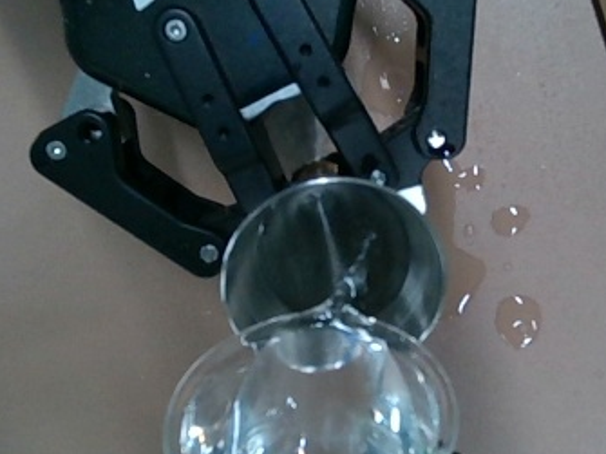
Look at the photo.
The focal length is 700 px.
Measured point to point, the spot at (210, 37) and the jigger near (331, 274) are 0.058 m apart.
distance from the spot at (58, 31) to the spot at (143, 109) is roughly 0.043 m
The spot at (342, 279) sits 0.160 m from the camera.
Going straight from the spot at (503, 29) to the spot at (342, 279) covers 0.136 m.
